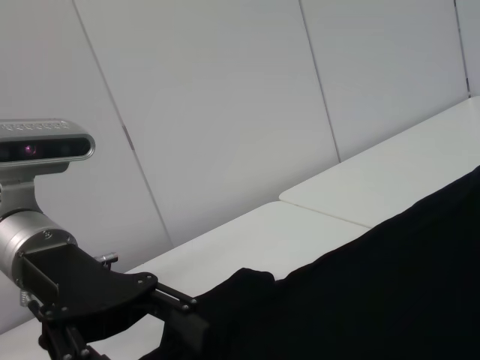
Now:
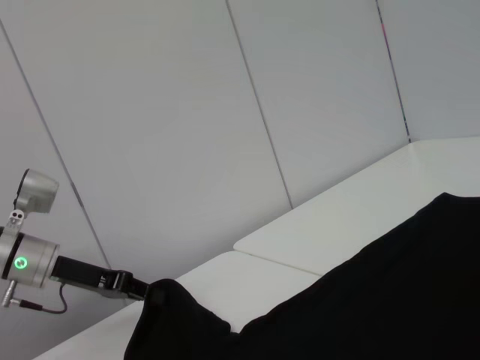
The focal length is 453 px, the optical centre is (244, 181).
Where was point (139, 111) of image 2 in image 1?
[190, 55]
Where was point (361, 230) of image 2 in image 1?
[414, 185]
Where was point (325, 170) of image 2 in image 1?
[377, 124]
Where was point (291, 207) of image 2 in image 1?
[339, 160]
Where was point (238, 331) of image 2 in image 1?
[283, 278]
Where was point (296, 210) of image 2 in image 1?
[344, 163]
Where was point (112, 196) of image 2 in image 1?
[162, 141]
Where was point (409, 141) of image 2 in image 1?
[469, 96]
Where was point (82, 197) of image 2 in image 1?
[134, 140]
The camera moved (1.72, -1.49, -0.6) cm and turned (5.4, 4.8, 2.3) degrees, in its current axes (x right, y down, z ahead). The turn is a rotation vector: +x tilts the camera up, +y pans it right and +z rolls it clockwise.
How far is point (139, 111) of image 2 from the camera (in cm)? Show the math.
In image 1: (190, 55)
Lens distortion: small
With the camera's turn undone = (190, 55) rotated by (-5.4, -4.8, -2.3) degrees = (148, 102)
Disparity in x = 148 − 139 = 9 px, too small to triangulate
Depth ≈ 79.2 cm
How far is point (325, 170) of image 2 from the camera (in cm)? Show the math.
In image 1: (377, 124)
Lens distortion: small
With the camera's turn undone = (377, 124) rotated by (-5.4, -4.8, -2.3) degrees = (334, 163)
Disparity in x = 334 − 325 = 9 px, too small to triangulate
Depth ≈ 100.4 cm
